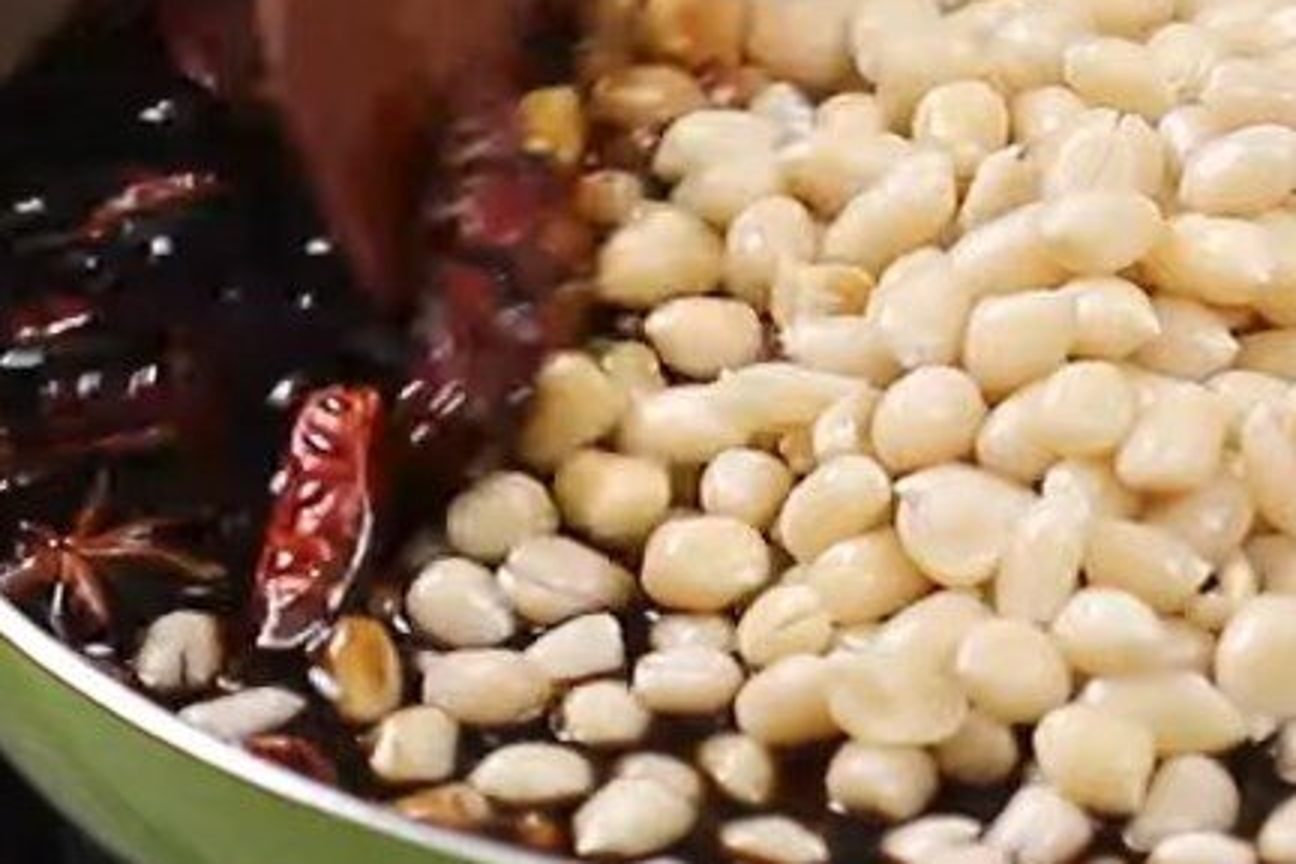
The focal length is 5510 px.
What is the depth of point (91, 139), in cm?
84.3
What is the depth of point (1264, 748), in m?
0.747
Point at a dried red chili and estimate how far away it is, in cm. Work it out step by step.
Position in the image: (319, 514)
Endpoints: (283, 649), (355, 388)
Apparent span = sqrt((355 - 283)**2 + (649 - 388)**2) = 271 px
Physical span ~ 3.8 cm
Depth = focal length * physical span / apparent span = 5510 * 3.8 / 271 = 77.3 cm
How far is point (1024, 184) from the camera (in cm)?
80.8
